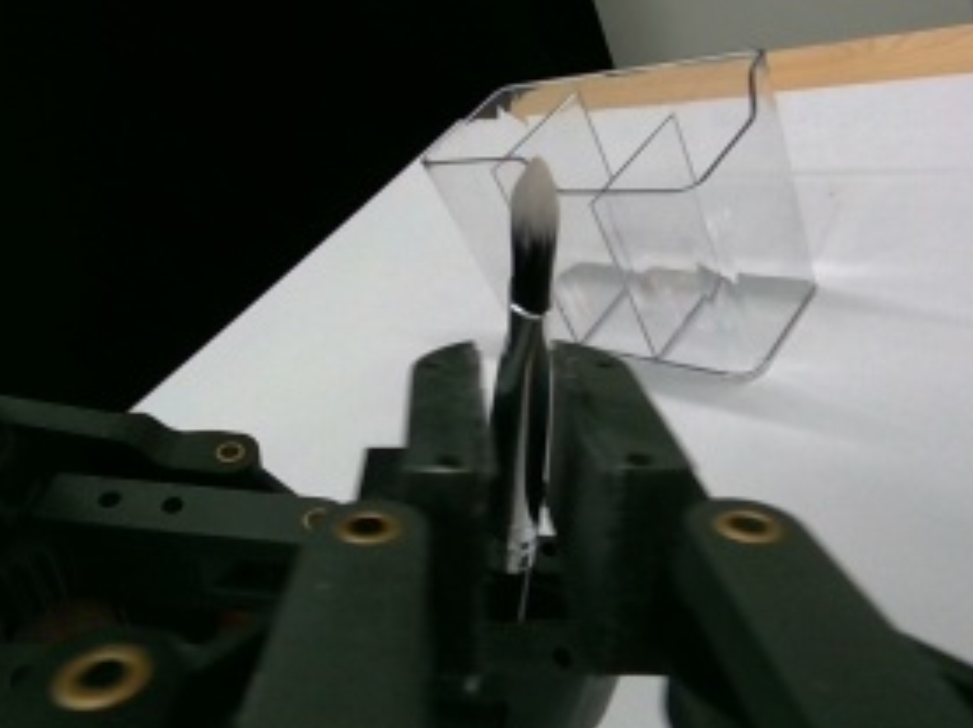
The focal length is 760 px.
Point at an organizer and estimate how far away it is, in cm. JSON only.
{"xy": [684, 281], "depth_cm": 26.8}
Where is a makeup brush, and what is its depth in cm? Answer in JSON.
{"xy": [526, 460], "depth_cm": 9.1}
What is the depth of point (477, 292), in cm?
42.3
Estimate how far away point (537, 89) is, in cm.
32.9
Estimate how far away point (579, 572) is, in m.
0.084
